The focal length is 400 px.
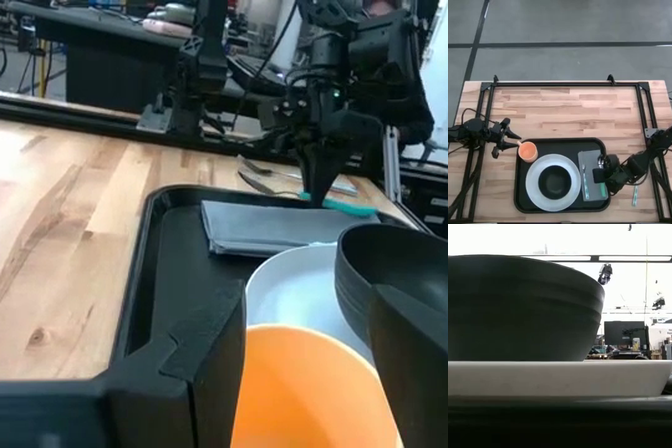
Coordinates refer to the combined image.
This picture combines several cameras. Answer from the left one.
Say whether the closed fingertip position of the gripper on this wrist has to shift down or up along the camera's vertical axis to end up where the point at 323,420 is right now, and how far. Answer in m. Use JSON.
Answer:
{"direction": "down", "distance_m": 0.085}

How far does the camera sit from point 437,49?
3.311 m

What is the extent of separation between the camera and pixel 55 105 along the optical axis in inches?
30.63

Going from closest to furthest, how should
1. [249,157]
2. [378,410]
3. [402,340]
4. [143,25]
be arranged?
[402,340] < [378,410] < [249,157] < [143,25]

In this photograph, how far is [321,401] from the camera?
0.683ft

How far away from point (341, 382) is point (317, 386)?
0.016 metres

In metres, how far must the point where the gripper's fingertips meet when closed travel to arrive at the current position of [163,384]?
0.059

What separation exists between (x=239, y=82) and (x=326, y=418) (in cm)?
99.3

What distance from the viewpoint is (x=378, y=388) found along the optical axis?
0.176m

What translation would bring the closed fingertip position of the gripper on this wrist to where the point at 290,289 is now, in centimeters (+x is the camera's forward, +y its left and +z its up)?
(27.0, -4.1, -4.2)

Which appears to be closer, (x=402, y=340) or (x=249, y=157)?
(x=402, y=340)

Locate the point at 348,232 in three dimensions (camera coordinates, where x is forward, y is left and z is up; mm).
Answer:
(338, -108, -7)

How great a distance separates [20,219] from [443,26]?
3881 mm

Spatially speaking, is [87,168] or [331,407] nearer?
[331,407]

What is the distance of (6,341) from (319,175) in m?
0.377

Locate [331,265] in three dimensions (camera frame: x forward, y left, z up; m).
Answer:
(0.412, -0.113, -0.044)

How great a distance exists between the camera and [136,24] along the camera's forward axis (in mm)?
1099

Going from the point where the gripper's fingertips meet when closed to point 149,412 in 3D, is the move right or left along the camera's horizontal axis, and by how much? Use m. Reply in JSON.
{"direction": "left", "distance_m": 0.031}

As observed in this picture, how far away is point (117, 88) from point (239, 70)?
45.9 cm

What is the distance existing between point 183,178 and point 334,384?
457 millimetres

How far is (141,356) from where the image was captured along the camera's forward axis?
2.65 inches

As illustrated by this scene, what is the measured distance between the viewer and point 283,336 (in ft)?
0.692

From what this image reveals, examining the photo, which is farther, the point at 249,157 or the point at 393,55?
the point at 249,157

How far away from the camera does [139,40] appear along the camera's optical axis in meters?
1.012

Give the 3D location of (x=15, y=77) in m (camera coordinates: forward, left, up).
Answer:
(3.715, 1.791, 1.268)

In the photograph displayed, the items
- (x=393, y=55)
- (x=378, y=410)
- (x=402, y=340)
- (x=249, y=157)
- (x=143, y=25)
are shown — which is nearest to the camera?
(x=402, y=340)

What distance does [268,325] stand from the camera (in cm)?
21.1
